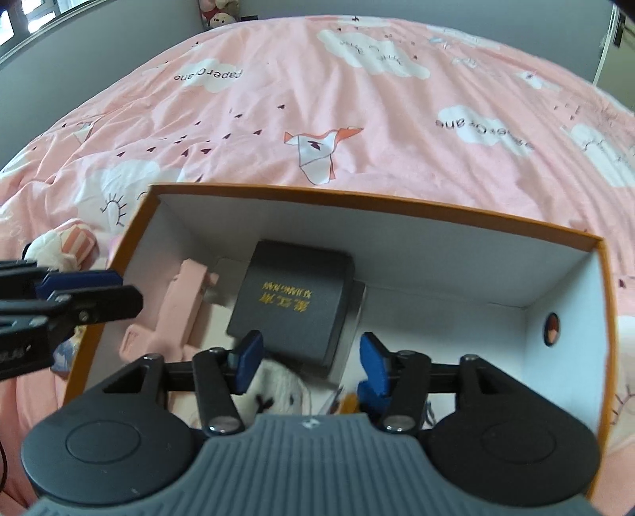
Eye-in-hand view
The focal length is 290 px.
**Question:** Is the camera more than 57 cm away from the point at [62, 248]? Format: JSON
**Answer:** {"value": false}

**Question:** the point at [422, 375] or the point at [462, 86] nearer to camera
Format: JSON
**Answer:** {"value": "point at [422, 375]"}

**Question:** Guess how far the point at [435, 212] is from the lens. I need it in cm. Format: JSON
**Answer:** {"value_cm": 13.6}

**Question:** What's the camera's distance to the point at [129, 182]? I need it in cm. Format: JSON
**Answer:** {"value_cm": 32.6}

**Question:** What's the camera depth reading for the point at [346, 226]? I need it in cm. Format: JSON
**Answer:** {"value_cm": 17.2}

